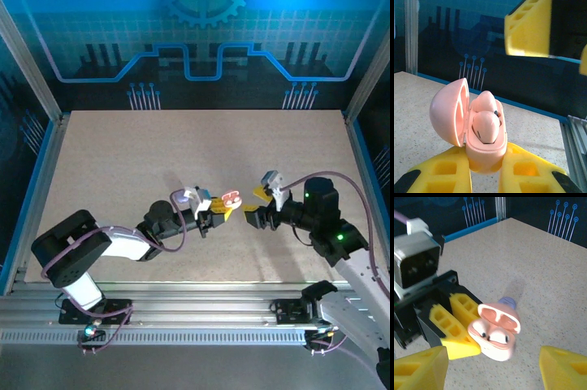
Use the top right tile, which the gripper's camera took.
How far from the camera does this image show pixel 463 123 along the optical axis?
0.08 m

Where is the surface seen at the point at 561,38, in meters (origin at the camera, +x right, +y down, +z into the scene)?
(0.073, -0.059, 0.163)

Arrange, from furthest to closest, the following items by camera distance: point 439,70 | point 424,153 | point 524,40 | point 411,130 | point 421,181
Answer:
point 439,70, point 411,130, point 424,153, point 524,40, point 421,181

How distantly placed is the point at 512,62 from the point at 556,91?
20.2cm

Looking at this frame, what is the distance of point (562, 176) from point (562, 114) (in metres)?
0.62

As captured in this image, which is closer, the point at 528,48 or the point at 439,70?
the point at 528,48

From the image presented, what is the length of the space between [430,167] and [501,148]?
0.101 ft

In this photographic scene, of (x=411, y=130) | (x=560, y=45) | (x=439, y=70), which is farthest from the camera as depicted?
(x=439, y=70)

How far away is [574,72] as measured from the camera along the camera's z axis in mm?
563

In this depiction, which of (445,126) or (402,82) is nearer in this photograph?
(445,126)

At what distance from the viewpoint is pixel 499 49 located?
61.3 centimetres

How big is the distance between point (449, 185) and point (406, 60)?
2.579 feet

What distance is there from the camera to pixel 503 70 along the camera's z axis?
2.085ft

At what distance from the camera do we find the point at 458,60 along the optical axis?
679 mm

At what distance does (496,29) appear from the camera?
59.3cm

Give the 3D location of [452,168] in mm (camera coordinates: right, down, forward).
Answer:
(-16, 31, 67)

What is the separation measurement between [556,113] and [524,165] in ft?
2.00

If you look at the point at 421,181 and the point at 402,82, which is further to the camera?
the point at 402,82

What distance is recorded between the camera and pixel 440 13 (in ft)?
2.08

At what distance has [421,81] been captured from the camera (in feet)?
2.13

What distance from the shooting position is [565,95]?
596mm

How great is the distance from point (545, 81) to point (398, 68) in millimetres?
636

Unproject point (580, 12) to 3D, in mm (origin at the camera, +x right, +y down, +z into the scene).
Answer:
(80, -74, 141)
